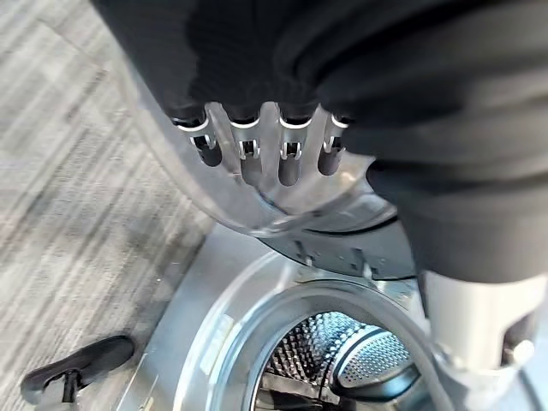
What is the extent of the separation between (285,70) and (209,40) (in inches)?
0.72

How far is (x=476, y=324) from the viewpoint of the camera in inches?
3.02

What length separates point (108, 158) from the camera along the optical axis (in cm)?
55.2

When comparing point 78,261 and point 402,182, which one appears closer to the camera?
point 402,182

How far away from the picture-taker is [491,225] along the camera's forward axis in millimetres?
61

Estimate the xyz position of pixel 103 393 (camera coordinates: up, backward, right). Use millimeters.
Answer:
(-385, -598, -396)

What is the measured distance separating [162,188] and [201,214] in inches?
4.47

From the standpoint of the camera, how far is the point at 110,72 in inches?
21.10

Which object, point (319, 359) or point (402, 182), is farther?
point (319, 359)

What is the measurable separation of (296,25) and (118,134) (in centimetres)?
62.6

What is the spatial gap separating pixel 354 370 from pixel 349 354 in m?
0.04

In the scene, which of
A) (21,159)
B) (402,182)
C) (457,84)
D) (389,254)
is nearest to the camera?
(457,84)

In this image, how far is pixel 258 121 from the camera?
0.14m

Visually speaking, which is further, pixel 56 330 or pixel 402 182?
pixel 56 330

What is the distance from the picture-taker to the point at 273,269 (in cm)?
45.8

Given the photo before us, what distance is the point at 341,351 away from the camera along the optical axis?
2.522 ft

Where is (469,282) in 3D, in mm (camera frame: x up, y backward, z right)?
(-16, -70, 50)

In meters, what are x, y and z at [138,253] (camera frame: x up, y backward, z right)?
(-0.074, -0.608, -0.322)

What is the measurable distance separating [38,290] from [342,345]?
723 millimetres

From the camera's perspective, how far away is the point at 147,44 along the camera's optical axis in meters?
0.06

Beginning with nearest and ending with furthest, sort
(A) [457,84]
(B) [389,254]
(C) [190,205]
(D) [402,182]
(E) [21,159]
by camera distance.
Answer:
(A) [457,84] → (D) [402,182] → (B) [389,254] → (E) [21,159] → (C) [190,205]

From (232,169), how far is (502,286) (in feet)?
0.66

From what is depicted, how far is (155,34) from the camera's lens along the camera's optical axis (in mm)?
61
